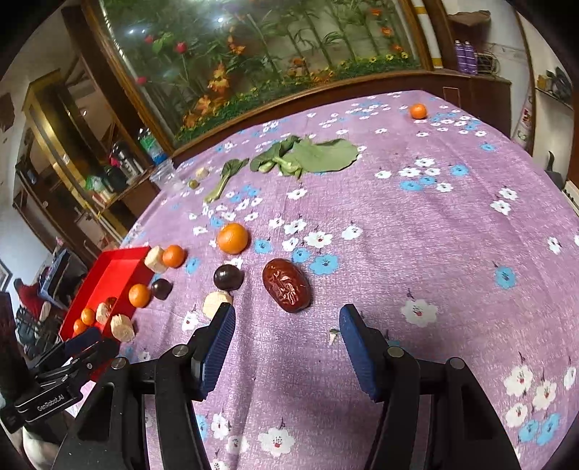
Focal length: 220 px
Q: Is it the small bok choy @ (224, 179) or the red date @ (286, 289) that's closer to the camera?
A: red date
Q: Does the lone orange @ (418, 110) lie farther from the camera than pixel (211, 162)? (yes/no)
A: no
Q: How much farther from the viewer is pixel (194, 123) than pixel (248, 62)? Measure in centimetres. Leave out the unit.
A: 28.9
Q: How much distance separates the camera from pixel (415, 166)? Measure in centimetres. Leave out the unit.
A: 23.8
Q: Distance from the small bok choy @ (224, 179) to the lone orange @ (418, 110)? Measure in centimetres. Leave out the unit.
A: 41.4
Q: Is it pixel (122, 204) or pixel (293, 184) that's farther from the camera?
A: pixel (122, 204)
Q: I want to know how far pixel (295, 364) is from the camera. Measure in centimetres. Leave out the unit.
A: 14.7
